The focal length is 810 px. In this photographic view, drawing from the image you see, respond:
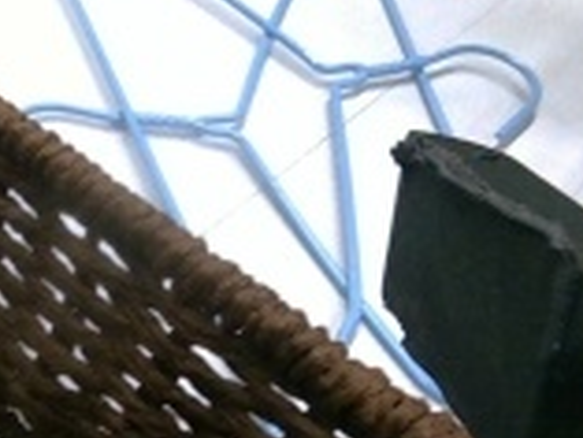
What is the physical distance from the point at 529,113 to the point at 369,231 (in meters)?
0.123

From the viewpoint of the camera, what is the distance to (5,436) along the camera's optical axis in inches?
8.67

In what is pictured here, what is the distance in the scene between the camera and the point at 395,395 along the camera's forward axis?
131 millimetres

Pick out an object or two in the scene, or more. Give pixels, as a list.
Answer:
- crossed hangers (332, 79)

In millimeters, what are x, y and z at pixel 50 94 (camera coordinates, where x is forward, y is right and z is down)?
(330, -102, -53)

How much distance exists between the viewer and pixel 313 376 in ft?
0.440

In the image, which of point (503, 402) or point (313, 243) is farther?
point (313, 243)

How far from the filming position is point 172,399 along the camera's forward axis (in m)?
0.159

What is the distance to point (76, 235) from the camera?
15.9 cm

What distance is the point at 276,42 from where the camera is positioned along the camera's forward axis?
1.305 feet

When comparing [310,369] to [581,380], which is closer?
[581,380]

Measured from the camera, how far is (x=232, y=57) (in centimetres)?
38.1

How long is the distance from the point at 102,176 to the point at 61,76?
207mm

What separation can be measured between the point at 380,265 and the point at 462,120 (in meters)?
0.107

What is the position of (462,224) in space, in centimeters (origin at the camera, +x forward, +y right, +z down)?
(10.2, 1.9, 0.1)

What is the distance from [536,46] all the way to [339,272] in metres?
0.208

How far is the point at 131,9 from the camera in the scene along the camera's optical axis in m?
0.387

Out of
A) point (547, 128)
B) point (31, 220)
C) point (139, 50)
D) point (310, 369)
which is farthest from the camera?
point (547, 128)
